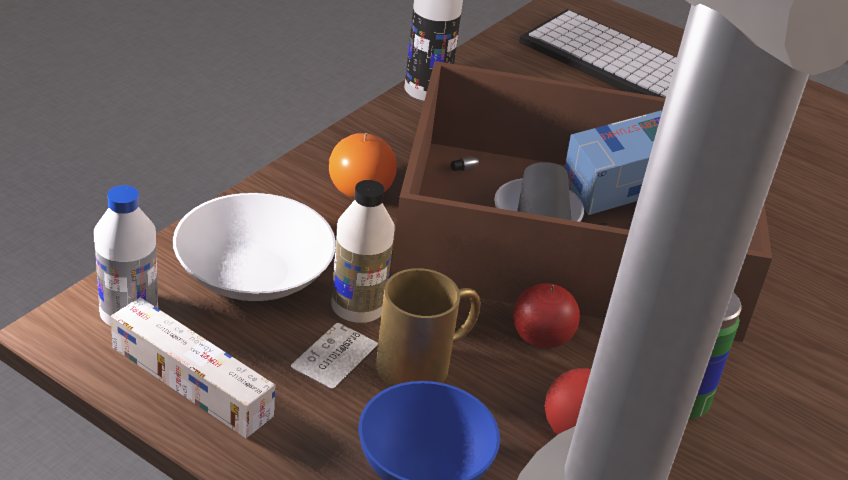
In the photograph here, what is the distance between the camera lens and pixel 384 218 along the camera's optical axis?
1293mm

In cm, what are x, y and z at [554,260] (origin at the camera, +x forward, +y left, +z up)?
(136.3, -14.2, -2.2)

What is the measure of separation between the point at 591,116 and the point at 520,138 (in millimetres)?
97

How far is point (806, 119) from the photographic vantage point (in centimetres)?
179.7

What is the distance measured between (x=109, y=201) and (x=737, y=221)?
27.09 inches

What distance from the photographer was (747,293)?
4.445ft

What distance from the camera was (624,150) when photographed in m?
1.48

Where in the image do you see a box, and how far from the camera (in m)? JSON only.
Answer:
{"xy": [193, 367], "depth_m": 1.211}

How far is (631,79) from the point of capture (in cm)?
180.0

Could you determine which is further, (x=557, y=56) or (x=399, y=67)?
(x=399, y=67)

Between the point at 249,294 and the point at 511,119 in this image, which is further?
the point at 511,119

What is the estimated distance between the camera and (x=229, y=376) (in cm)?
120.6

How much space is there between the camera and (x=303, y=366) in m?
1.29

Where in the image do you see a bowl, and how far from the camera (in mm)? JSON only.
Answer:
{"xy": [254, 245], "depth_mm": 1432}

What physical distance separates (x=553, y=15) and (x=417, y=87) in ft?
1.17

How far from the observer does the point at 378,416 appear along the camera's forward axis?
120.4 cm

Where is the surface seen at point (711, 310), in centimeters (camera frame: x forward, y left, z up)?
(80.4, -18.5, -4.5)

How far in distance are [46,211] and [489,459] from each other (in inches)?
66.82

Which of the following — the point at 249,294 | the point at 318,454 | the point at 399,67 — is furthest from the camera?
the point at 399,67
